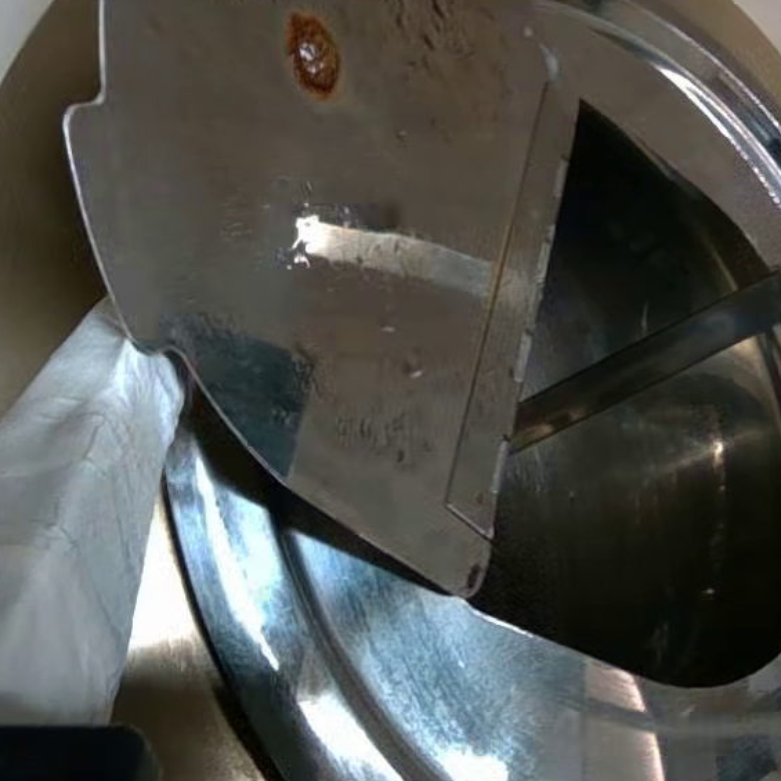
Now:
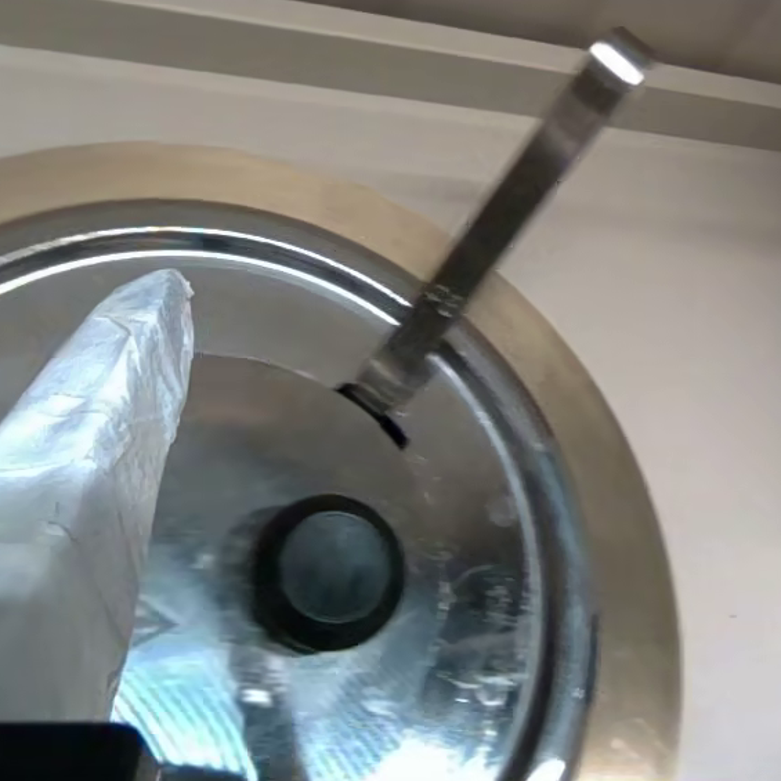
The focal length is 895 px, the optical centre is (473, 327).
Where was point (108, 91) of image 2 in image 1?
out of view
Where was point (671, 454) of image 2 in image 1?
out of view
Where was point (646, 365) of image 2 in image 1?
out of view
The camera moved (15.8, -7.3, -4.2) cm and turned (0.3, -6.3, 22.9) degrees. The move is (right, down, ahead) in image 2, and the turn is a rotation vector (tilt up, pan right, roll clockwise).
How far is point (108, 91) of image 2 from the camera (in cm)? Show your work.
Match in image 1: out of view, so can't triangulate
Depth by eye ~ 31.7 cm
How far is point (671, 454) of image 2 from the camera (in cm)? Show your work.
Match in image 1: out of view, so can't triangulate
Depth by eye ~ 33.1 cm
